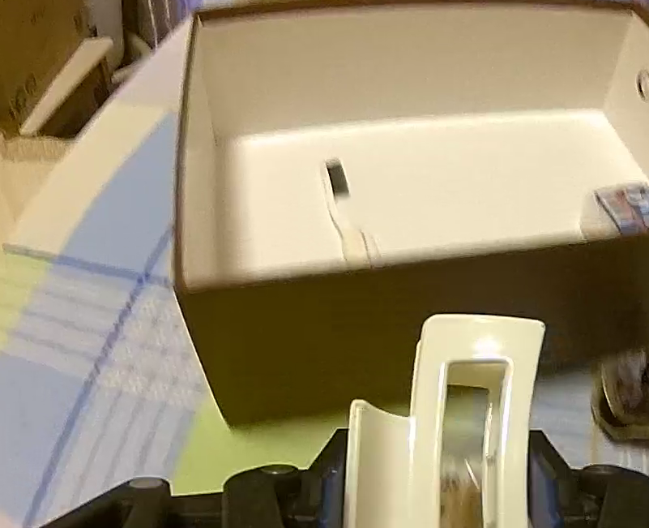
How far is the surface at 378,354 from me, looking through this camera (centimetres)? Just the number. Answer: 27.6
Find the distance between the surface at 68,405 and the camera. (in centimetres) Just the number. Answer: 32.4
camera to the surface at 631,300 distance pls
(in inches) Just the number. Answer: 10.9
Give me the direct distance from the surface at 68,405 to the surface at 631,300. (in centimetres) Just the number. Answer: 31.6
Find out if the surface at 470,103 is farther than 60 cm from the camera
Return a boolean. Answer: False
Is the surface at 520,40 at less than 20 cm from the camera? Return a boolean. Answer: False
